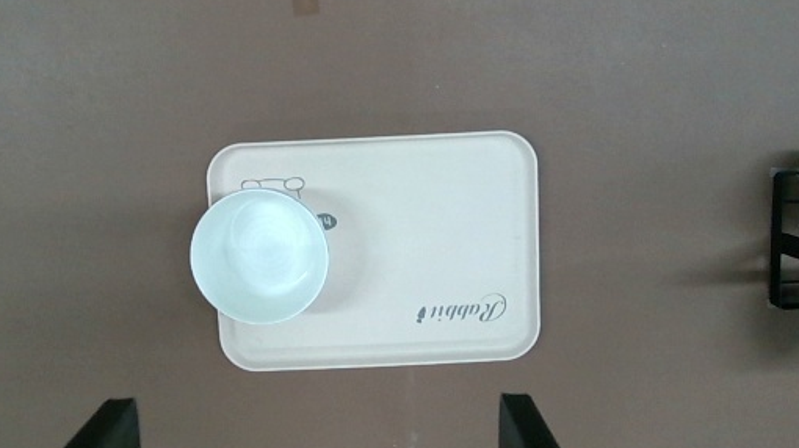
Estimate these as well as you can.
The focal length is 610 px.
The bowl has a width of 0.119 m.
